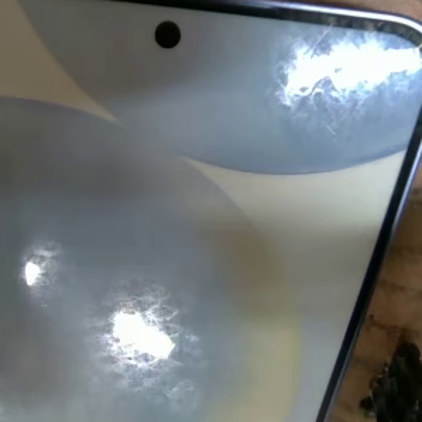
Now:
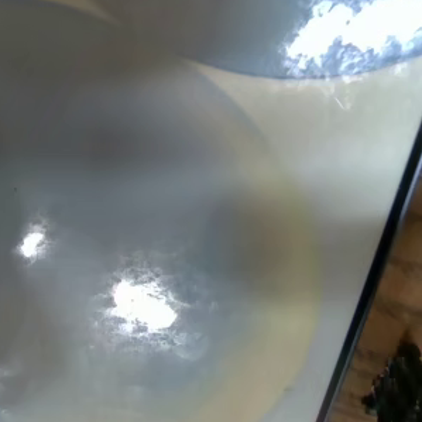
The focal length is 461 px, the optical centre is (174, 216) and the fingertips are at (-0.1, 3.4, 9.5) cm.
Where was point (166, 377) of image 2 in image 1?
[160, 415]
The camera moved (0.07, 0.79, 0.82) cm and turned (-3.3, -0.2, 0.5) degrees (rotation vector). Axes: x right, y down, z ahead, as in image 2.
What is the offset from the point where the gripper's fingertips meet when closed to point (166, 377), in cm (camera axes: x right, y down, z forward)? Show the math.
In image 1: (160, 415)
Lens distortion: small
Without the rotation = (160, 415) rotated by (3.3, 0.2, -0.5) degrees = (163, 384)
Shift in y = 384 − 377 = 7 px, too small to triangulate
Estimated depth ≈ 9.4 cm
Right of the camera = (x − centre x) × depth ÷ focal length = (166 − 174) × 9.4 ÷ 461 = -0.2 cm
Down from the camera = (y − centre y) × depth ÷ focal length = (377 − 216) × 9.4 ÷ 461 = 3.3 cm
From the fingertips = (right, down, depth) − fingertips = (-0.2, 3.3, 9.4) − (-0.1, 3.4, 9.5) = (-0.1, -0.1, -0.1) cm
Is that point where the fingertips would close? yes
